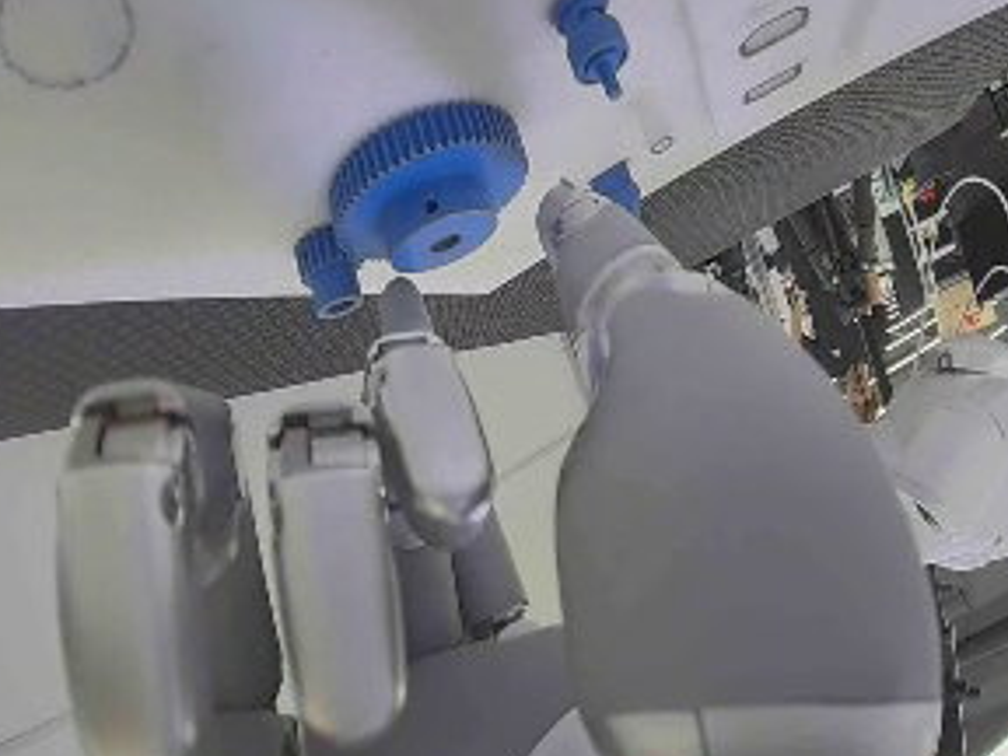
A gripper closing on the blue gear at <421, 190> needs an opening of about 5.6 cm.
The distance between the camera and the blue gear at <421, 190> comes out to 12.3 cm.
